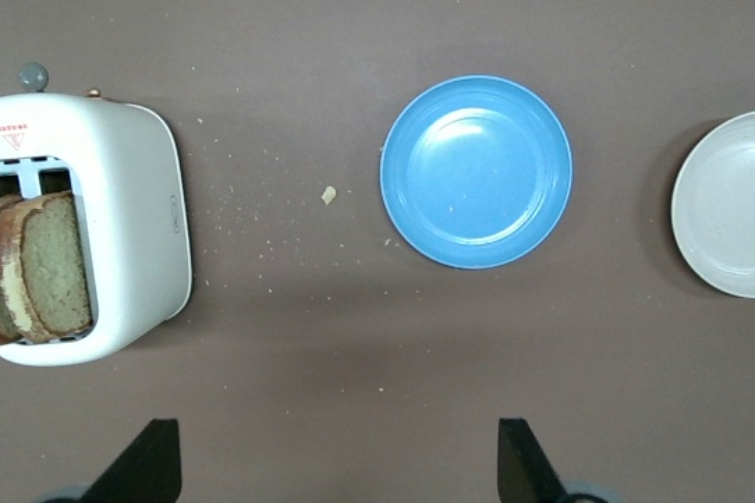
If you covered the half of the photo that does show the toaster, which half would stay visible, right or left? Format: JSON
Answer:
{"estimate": "right"}
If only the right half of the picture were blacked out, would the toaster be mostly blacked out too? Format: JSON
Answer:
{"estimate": "no"}
